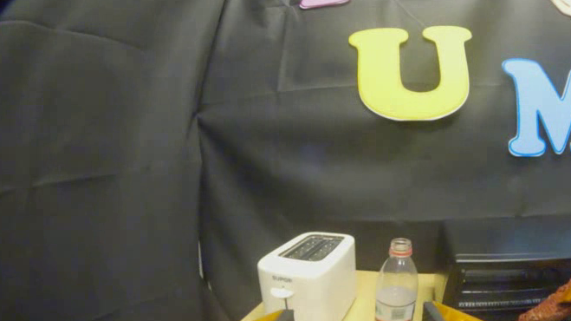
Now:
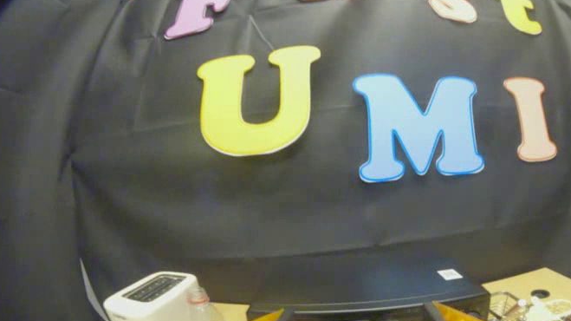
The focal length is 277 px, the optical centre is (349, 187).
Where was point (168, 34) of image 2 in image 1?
[304, 4]
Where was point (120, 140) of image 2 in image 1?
[257, 102]
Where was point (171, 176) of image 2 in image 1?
[320, 139]
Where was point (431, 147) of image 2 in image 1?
[567, 130]
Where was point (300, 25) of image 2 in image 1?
[443, 7]
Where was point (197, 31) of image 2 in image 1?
[336, 3]
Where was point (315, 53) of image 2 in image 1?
[467, 33]
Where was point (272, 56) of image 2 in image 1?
[426, 32]
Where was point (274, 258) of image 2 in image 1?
[422, 225]
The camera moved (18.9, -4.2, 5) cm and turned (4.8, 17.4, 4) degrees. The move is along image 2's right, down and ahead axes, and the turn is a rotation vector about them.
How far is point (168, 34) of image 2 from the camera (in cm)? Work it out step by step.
In image 1: (304, 4)
Lens distortion: too large to triangulate
Depth ~ 65.2 cm
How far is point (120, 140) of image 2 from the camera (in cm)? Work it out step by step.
In image 1: (257, 102)
Lens distortion: too large to triangulate
Depth ~ 64.2 cm
